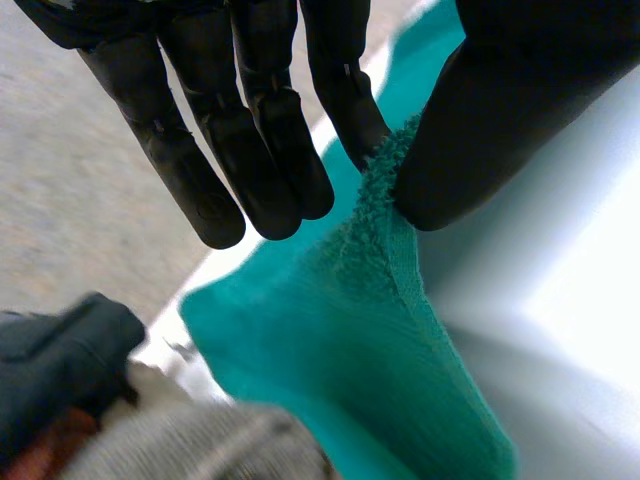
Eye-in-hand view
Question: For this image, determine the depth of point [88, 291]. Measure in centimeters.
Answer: 51.3

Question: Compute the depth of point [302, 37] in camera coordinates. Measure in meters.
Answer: 0.627

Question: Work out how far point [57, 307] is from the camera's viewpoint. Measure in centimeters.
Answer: 49.6

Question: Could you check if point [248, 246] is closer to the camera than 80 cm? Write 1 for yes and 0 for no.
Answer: 1

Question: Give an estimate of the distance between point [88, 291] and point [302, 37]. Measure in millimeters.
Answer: 495

